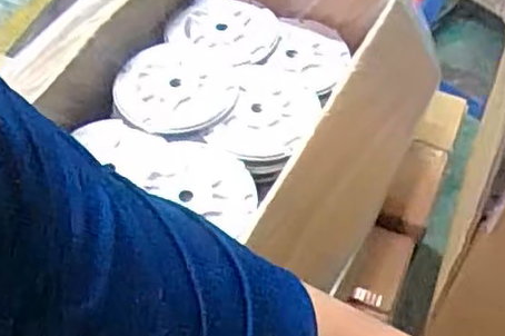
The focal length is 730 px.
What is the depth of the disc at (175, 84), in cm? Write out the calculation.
Edges: (112, 90), (238, 90)
True span: about 14.4 cm
Span in the image = 238 - 112 = 126 px
Depth = focal length * true span / span in the image = 730 * 14.4 / 126 = 83.4 cm
